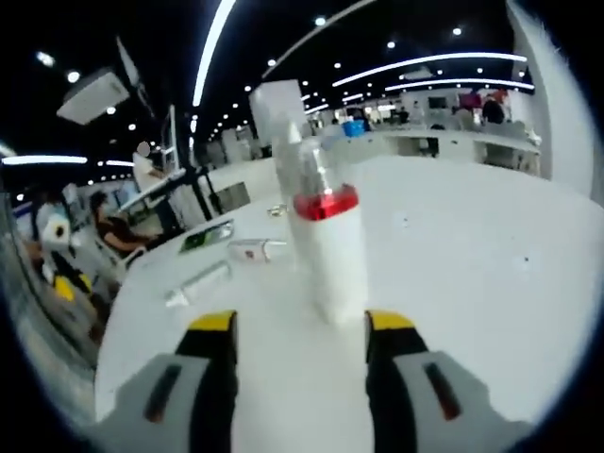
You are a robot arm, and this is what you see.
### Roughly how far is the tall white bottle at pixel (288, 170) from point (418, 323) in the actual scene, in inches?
7.0

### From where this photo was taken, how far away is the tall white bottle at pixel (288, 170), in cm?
14.4

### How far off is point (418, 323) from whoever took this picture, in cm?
14.3

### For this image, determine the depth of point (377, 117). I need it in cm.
475.2

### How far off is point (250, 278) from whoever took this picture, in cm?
27.4

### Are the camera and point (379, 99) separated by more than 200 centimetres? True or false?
true

